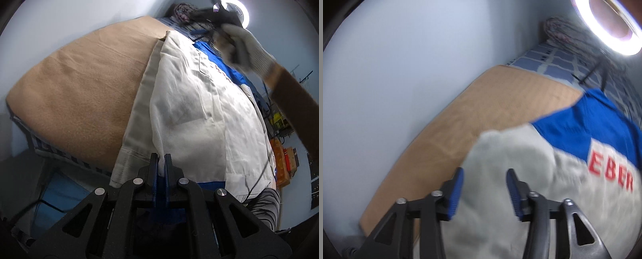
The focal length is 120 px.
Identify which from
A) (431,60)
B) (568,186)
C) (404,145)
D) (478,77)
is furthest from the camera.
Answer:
(478,77)

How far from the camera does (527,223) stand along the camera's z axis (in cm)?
13.3

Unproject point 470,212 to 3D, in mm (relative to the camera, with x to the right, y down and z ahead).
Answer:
(-18, 111, 154)

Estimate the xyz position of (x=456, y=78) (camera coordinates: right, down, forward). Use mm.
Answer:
(-66, -143, 273)

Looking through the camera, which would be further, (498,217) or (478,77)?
(478,77)

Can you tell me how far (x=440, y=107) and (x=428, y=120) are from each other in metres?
0.04

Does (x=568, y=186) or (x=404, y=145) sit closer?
(x=568, y=186)

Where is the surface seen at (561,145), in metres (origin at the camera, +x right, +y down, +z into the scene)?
(0.139, 0.016, 0.185)

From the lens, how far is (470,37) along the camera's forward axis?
0.750ft

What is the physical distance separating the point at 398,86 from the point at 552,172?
0.954ft

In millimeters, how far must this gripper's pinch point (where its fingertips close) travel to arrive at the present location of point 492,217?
82

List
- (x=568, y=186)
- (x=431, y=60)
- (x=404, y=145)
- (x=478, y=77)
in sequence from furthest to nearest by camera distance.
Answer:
1. (x=478, y=77)
2. (x=404, y=145)
3. (x=431, y=60)
4. (x=568, y=186)

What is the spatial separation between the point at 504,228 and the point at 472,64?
14.28 inches

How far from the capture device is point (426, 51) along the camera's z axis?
0.17 metres

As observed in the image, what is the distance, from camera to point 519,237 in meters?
0.12

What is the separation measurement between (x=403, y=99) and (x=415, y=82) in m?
0.04

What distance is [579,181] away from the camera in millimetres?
126

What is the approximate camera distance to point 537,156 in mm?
168

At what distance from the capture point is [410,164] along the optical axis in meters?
0.24

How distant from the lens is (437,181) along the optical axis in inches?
8.37

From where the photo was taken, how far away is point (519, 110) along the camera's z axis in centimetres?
24.5

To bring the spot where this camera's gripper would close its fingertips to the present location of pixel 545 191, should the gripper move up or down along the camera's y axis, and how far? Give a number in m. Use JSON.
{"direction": "down", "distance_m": 0.041}

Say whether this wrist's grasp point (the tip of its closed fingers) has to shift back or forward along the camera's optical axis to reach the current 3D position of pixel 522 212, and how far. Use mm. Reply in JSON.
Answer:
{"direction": "back", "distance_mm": 69}

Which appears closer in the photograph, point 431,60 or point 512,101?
point 431,60

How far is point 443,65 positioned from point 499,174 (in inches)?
9.55

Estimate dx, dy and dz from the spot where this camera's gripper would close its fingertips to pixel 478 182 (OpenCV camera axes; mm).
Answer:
(-7, 33, 45)

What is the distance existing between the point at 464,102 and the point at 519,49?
1.323 feet
